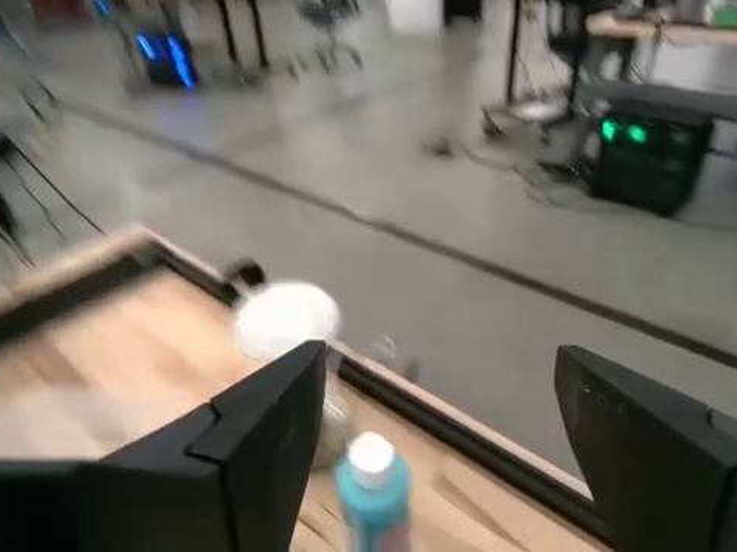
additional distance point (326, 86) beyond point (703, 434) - 4.8 m.
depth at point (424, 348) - 1.9 m.
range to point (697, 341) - 1.8 m.
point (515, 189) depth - 2.9 m.
